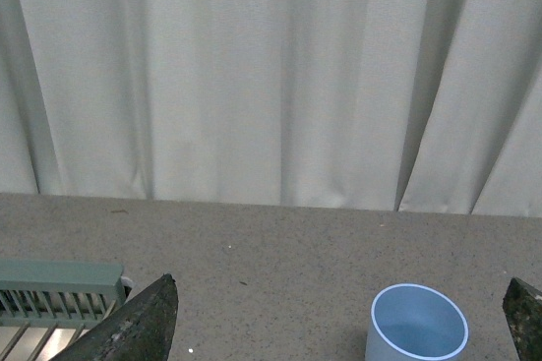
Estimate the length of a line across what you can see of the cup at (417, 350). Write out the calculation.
True size ≈ 7.4 cm
Endpoints: (366, 344), (458, 356)
Size in the image = √((458 − 366)² + (356 − 344)²) = 93 px
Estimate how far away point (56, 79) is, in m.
0.528
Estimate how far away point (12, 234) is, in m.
0.545
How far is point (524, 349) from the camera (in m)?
0.091
